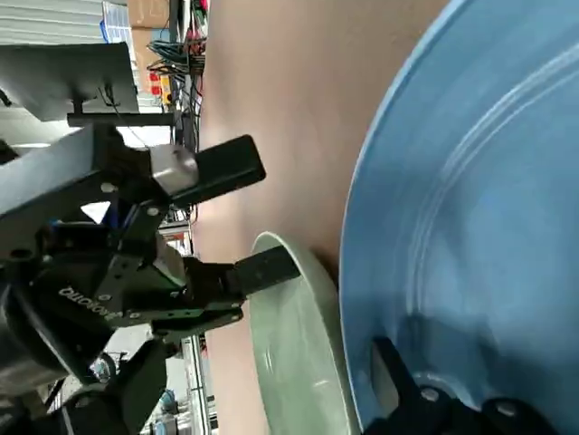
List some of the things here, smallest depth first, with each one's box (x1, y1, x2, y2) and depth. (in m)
1. light green bowl: [250, 233, 359, 435], 0.265 m
2. black cable bundle: [147, 40, 204, 82], 0.678 m
3. black computer monitor: [0, 43, 138, 121], 0.887 m

